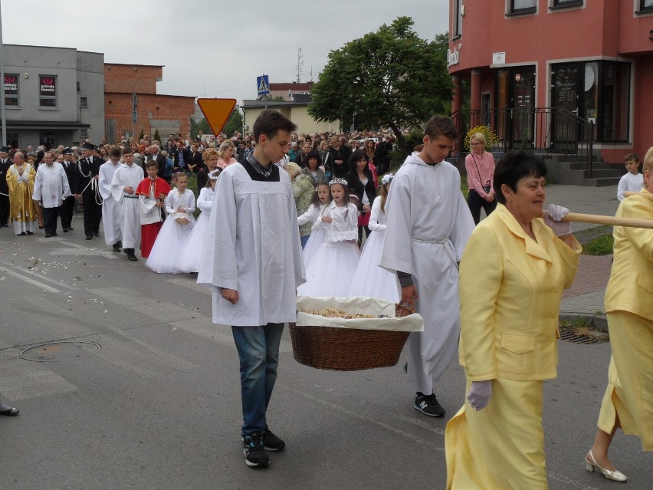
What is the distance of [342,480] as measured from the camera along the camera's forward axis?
4.78 m

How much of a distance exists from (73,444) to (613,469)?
342 centimetres

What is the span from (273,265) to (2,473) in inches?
80.9

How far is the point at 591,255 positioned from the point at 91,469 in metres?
10.4

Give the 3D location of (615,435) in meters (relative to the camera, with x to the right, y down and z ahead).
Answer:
(1.97, 1.30, 5.54)

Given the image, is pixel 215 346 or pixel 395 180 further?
pixel 215 346

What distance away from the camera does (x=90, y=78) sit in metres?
62.4

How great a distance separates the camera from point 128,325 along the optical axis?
30.0 ft

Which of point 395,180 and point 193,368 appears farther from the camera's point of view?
point 193,368

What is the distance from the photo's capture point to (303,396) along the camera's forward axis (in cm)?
639

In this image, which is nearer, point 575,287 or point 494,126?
point 575,287

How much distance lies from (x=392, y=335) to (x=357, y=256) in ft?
17.3

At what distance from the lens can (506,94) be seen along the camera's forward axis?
25703 millimetres

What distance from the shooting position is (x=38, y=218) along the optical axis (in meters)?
21.4

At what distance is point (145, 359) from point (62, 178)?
1409cm

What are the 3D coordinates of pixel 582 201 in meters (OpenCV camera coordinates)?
(5.82, -1.00, 18.53)

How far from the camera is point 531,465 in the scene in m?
3.63

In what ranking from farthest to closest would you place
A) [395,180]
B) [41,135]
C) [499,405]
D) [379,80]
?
[41,135] → [379,80] → [395,180] → [499,405]

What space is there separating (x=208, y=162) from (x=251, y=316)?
28.6 ft

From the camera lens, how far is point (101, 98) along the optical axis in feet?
205

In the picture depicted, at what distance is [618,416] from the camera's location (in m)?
4.70

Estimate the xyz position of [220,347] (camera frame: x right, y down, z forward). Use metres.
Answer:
(-1.05, 1.02, 8.06)

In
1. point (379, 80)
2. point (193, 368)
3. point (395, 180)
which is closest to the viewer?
point (395, 180)
